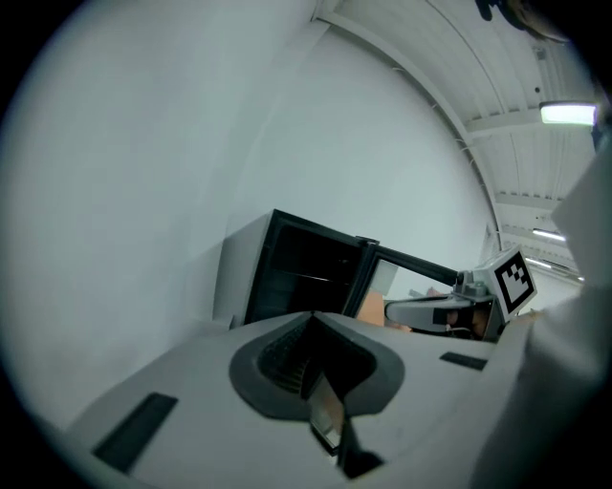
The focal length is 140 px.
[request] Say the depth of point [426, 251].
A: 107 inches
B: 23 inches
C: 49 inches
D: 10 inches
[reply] C: 49 inches
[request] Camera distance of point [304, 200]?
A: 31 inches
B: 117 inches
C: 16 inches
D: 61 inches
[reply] A: 31 inches
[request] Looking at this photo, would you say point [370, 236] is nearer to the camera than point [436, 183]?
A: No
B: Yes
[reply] B: Yes
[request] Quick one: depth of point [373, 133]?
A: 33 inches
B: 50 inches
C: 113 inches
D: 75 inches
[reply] A: 33 inches
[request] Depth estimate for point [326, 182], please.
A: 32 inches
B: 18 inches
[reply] A: 32 inches
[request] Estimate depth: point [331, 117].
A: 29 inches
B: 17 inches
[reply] A: 29 inches
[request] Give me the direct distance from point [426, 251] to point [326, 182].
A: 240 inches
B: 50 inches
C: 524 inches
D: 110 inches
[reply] B: 50 inches
